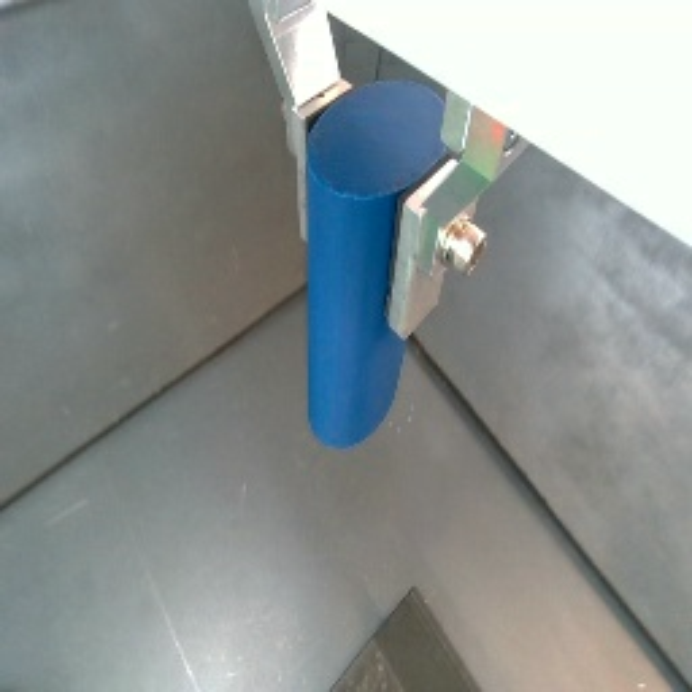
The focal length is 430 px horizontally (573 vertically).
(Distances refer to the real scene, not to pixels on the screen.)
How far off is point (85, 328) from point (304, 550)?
19.8cm

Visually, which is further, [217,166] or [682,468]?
[217,166]

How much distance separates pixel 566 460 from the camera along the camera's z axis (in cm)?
31.2

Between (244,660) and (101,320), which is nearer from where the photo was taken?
(244,660)

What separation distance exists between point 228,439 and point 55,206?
0.171m

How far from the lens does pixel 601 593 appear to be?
304 mm

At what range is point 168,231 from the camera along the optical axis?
0.323 meters

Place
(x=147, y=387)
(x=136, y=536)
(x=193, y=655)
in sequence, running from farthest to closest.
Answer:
(x=147, y=387) → (x=136, y=536) → (x=193, y=655)

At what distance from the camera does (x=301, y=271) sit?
0.389 m

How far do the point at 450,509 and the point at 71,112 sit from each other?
34.1cm

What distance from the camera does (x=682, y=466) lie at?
0.910 feet

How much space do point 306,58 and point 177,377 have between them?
0.260 metres

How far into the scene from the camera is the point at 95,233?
0.980 ft

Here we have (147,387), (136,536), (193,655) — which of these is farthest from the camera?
(147,387)

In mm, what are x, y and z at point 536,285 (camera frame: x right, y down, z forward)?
(152, -37, 323)

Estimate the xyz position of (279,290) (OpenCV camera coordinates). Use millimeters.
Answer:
(-52, -39, 380)

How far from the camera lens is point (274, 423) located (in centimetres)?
34.1

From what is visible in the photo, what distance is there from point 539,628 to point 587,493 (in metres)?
0.080

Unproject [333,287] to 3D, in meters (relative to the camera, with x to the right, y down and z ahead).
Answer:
(-0.001, -0.016, 0.145)

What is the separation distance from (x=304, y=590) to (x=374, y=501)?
70 mm

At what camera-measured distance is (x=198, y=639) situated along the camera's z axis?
27.4 cm

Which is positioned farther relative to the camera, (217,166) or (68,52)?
(217,166)

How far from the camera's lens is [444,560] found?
30.6 centimetres
